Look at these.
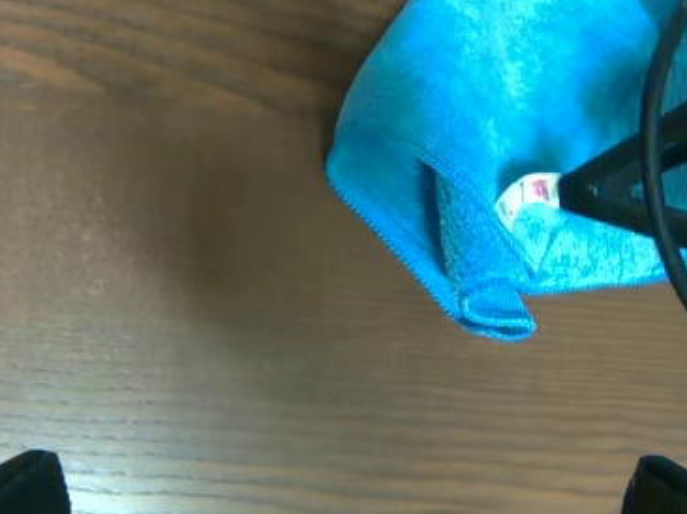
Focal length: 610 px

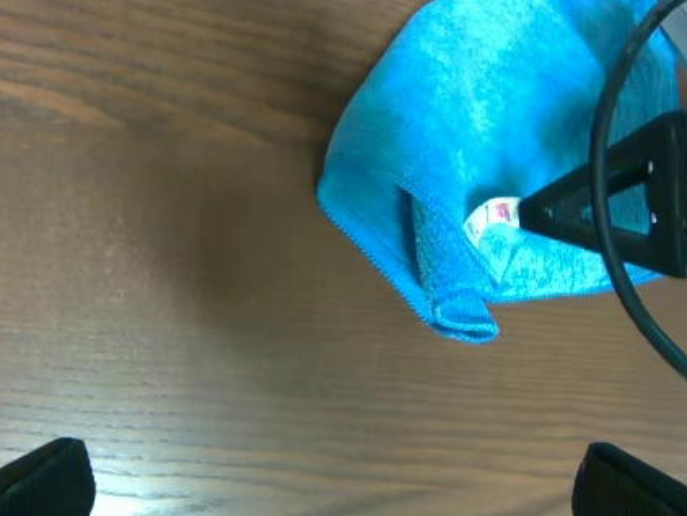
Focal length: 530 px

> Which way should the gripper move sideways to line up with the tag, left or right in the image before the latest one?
Right
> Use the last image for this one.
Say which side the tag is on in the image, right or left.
Right
